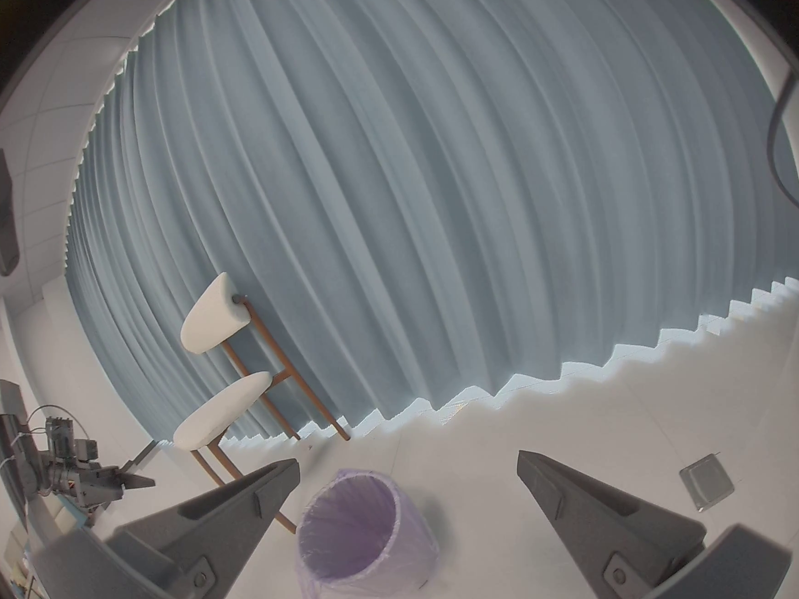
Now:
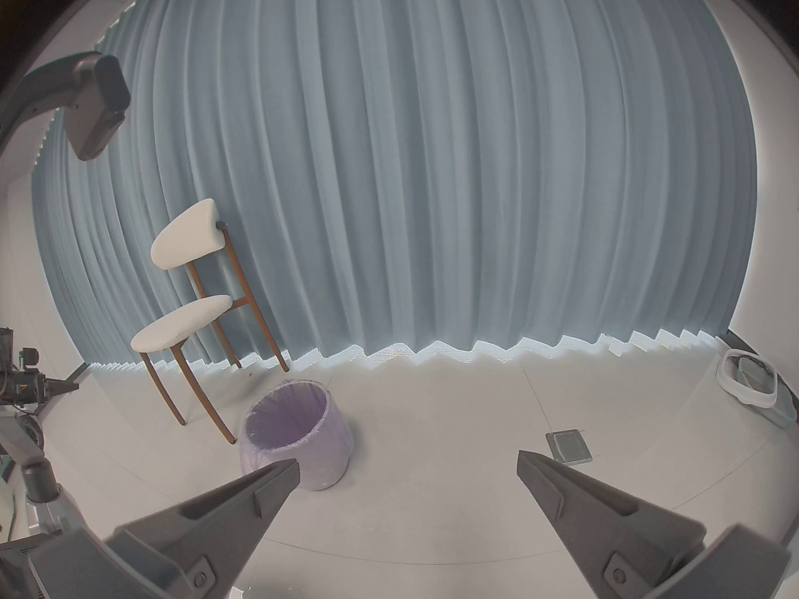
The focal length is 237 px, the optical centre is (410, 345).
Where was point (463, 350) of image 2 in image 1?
[550, 379]
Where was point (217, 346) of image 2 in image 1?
[270, 420]
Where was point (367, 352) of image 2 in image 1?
[435, 406]
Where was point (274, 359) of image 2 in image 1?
[332, 428]
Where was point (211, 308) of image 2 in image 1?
[246, 393]
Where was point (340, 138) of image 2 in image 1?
[342, 168]
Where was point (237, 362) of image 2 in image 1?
[295, 434]
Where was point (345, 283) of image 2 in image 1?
[392, 332]
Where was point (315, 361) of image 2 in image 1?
[377, 424]
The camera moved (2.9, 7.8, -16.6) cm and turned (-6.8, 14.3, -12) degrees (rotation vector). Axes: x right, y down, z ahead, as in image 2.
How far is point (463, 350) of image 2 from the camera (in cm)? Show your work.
Same point in image 1: (550, 379)
Lens distortion: too large to triangulate
Depth by eye ≈ 101.4 cm
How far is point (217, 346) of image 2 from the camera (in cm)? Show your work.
Same point in image 1: (270, 420)
Lens distortion: too large to triangulate
Depth by eye ≈ 104.9 cm
